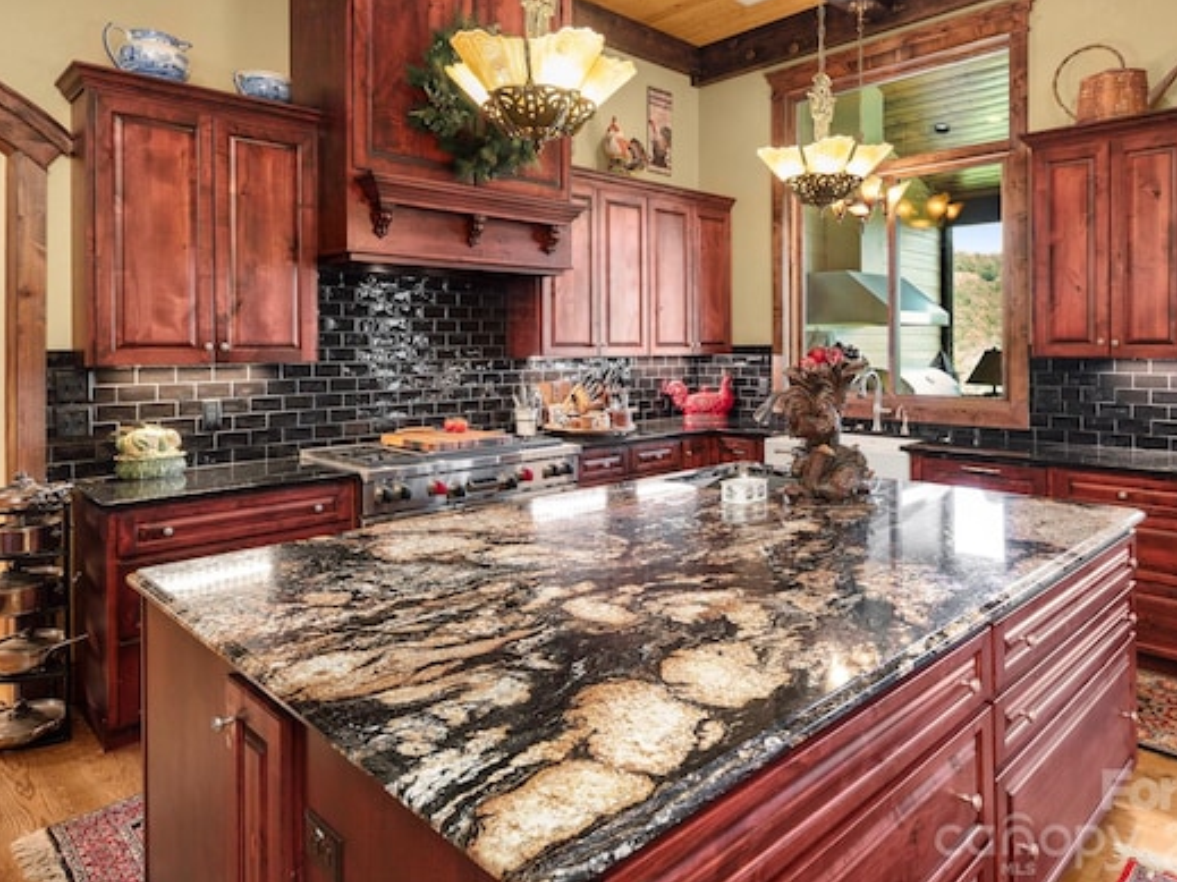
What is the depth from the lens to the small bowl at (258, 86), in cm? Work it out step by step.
Opposite edges: (233, 81), (290, 88)
Physical size parallel to the image plane ≈ 25.5 cm
Size in the image = sqrt((290 - 233)^2 + (88 - 81)^2) = 57 px
Focal length ≈ 830 px
Distance = focal length * physical size / size in the image = 830 * 25.5 / 57 = 371.3 cm
